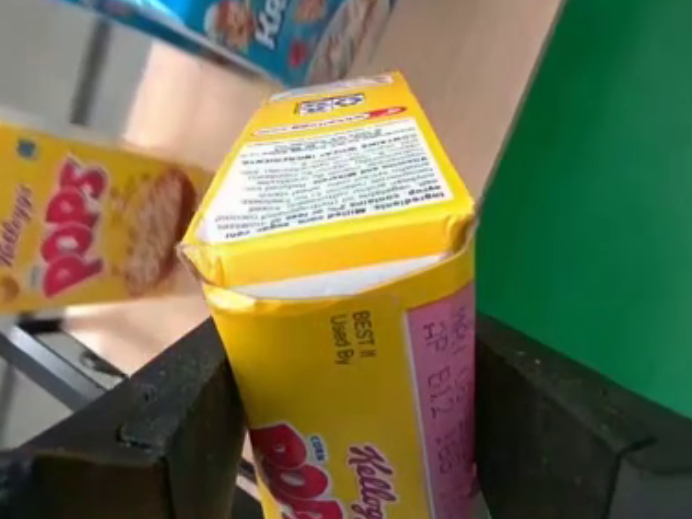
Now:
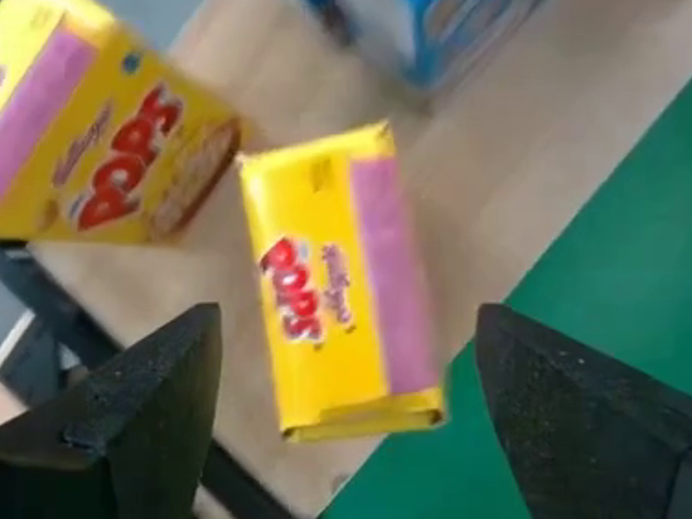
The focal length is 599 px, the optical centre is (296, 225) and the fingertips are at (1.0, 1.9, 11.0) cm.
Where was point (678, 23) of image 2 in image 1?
out of view
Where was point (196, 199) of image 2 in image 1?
[169, 248]
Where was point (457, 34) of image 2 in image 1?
[285, 35]
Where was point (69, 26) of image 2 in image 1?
out of view
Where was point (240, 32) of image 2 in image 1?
[174, 94]
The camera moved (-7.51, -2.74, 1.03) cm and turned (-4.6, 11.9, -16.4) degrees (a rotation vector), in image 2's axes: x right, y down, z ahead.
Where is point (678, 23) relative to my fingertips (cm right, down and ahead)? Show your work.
Same point in image 1: out of view, so can't triangulate
Depth ≈ 23.8 cm
Right of the camera ≈ 15.4 cm
Down from the camera ≈ -8.1 cm
From the fingertips = (right, down, depth) - fingertips = (15.4, -8.1, 23.8) - (1.0, 1.9, 11.0) = (14.4, -10.0, 12.8) cm
If I closed now, would that point be between the fingertips? no
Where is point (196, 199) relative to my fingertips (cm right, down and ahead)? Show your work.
Same point in image 1: (169, 248)
Lens distortion: small
Without the rotation = (169, 248) rotated by (4.6, -11.9, 16.4) degrees = (38, 142)
Disparity in x = 38 - 196 = -158 px
Pixels from centre = 38 - 296 = -258 px
Depth = (focal length * move right - pixels from centre * move ahead) / disparity = (599 * (-7.51) - (-258) * 1.03) / (-158) = (-4498.49 - (-265.74)) / (-158) = -4232.75 / (-158) = 26.8 cm
Right of the camera = (x - centre x) * depth / focal length = (196 - 296) * 26.8 / 599 = -4.5 cm
Down from the camera = (y - centre y) * depth / focal length = (199 - 225) * 26.8 / 599 = -1.2 cm
From the fingertips = (right, down, depth) - fingertips = (-4.5, -1.2, 26.8) - (1.0, 1.9, 11.0) = (-5.5, -3.1, 15.8) cm
If I closed now, would that point be between the fingertips? no
